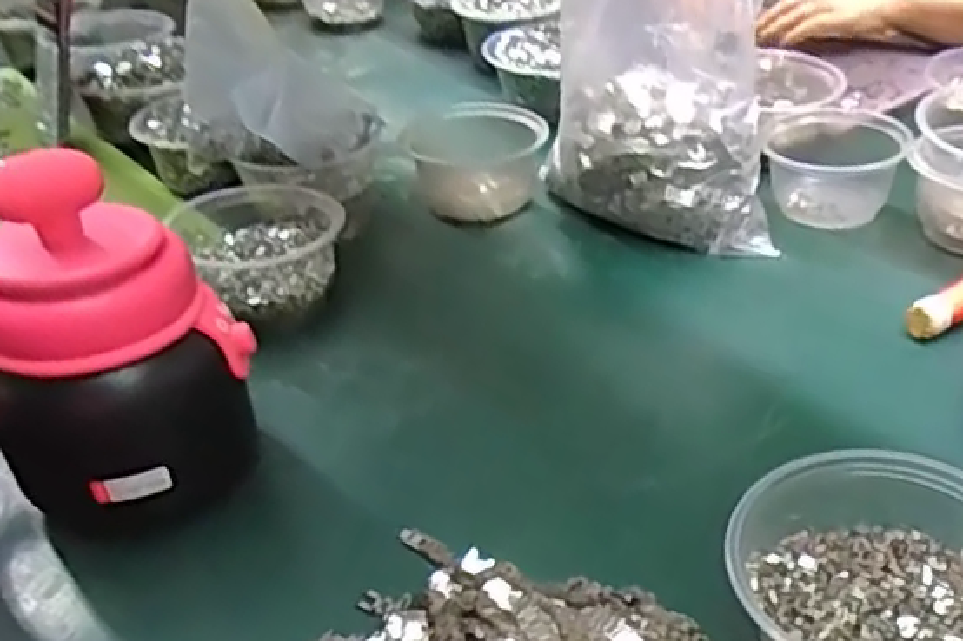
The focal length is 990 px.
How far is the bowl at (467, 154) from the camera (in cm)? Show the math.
Endpoints: (403, 137), (549, 137)
Real size ≈ 11.8 cm
Size in the image = 549 - 403 = 146 px
Distance from the camera = focal length × real size / size in the image = 990 × 11.8 / 146 = 80.0 cm
